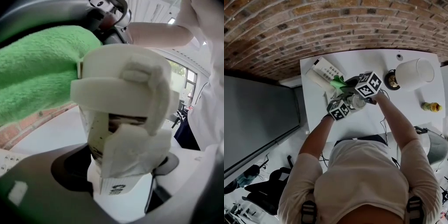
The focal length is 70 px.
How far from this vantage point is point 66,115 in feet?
1.14

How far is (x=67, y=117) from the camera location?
333 millimetres

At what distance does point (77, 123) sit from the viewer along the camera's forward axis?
0.29 m

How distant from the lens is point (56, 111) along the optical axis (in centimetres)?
33.7

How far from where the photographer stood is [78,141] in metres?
0.20

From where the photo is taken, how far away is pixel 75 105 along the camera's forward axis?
0.49 meters

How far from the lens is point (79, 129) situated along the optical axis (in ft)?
0.84

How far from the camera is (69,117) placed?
1.068ft
